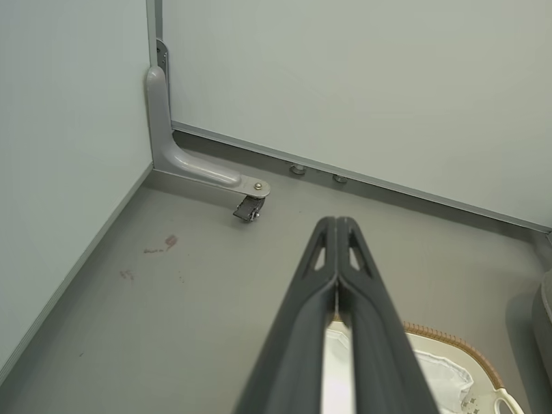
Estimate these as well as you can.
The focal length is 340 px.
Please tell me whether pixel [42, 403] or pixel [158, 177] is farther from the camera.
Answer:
That would be pixel [158, 177].
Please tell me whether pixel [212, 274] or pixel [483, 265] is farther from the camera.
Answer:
That would be pixel [483, 265].
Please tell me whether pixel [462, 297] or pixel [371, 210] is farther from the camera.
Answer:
That would be pixel [371, 210].
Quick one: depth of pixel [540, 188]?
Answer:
Around 66.0 cm.
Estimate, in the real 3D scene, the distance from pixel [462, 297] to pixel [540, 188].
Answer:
Roughly 31.2 cm in a straight line.
